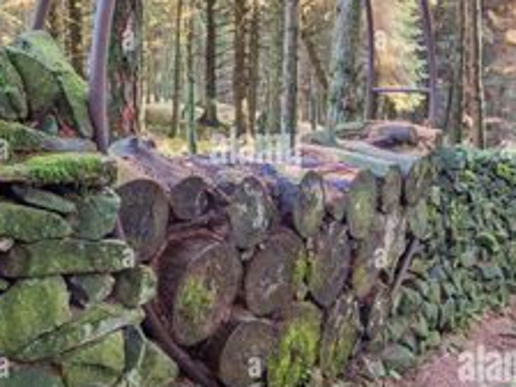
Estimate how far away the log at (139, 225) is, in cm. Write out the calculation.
Edges: (140, 177), (150, 261)
Real size ≈ 39.4 cm
Apparent size = √((150 - 140)² + (261 - 177)²) = 85 px
Focal length ≈ 560 px
Depth = focal length × real size / apparent size = 560 × 39.4 / 85 = 259.6 cm
